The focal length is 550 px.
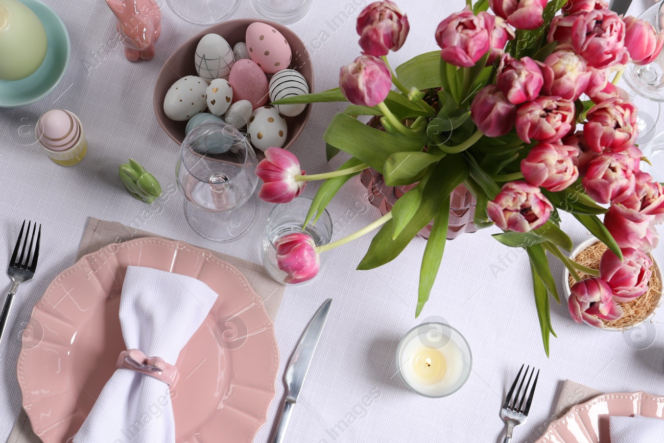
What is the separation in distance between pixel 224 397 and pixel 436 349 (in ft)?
1.03

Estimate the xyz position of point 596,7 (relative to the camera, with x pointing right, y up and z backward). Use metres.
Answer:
(0.22, 0.18, -0.46)

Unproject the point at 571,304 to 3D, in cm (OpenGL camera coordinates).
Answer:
(23, -8, -54)

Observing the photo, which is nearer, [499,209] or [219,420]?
[499,209]

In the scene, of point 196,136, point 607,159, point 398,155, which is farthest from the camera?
point 196,136

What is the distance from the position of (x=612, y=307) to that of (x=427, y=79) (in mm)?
300

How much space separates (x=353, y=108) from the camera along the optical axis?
63 centimetres

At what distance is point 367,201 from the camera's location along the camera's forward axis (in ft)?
2.80

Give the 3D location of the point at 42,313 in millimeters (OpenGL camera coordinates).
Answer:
(-399, -127, -760)

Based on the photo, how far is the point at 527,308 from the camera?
837 millimetres

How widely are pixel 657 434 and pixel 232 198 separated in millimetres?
676

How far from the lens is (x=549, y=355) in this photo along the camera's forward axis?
82 cm

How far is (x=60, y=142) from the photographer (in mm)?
752

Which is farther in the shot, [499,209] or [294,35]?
[294,35]

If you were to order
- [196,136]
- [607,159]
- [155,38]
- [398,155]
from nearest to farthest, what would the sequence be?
[607,159] → [398,155] → [196,136] → [155,38]

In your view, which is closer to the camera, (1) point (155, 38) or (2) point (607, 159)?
(2) point (607, 159)

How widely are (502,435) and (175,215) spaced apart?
22.8 inches

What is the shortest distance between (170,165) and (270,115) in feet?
0.64

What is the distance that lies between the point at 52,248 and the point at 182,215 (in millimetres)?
191

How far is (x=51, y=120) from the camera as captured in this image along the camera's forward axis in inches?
28.8

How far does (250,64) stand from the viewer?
2.52 feet

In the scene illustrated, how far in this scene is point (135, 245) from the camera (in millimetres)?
795

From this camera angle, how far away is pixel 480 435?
31.5 inches
